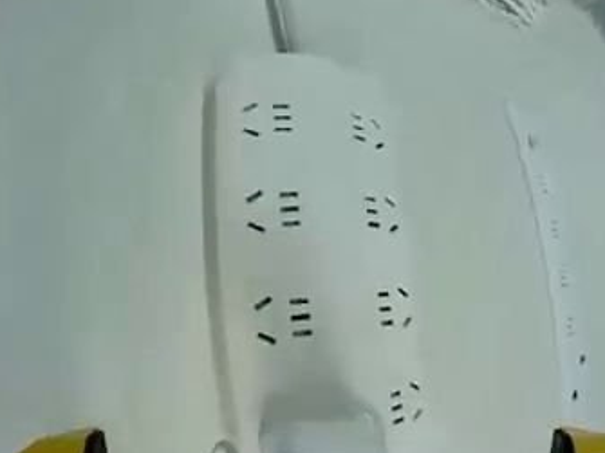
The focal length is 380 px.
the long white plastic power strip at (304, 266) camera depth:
6.1 inches.
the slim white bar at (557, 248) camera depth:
10.7 inches.
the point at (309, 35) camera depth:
9.2 inches.
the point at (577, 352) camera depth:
9.9 inches.
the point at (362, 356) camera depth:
5.9 inches.
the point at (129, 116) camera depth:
6.9 inches.
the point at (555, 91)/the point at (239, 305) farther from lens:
The point at (555, 91).
